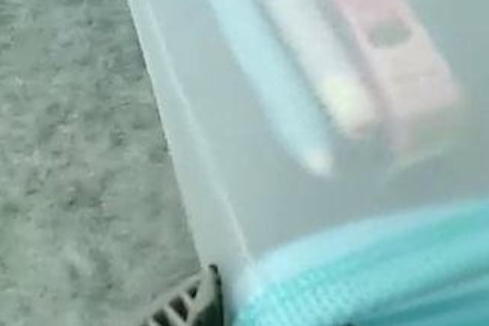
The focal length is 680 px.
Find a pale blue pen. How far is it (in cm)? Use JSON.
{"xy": [296, 118], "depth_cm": 18.2}
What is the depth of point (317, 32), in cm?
19.7
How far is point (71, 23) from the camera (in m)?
0.23
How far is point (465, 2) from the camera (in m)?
0.20
